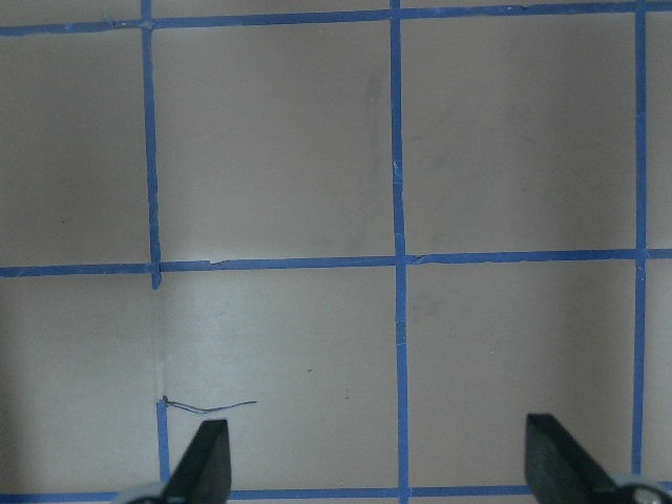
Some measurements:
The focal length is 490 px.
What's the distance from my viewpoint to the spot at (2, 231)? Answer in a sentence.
Measured from the camera, the spot at (2, 231) is 0.494m away.

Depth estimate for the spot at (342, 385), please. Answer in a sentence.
From the viewpoint of this photo, the spot at (342, 385) is 0.499m away.

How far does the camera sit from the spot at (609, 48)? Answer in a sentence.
From where the picture was taken, the spot at (609, 48) is about 0.474m away.

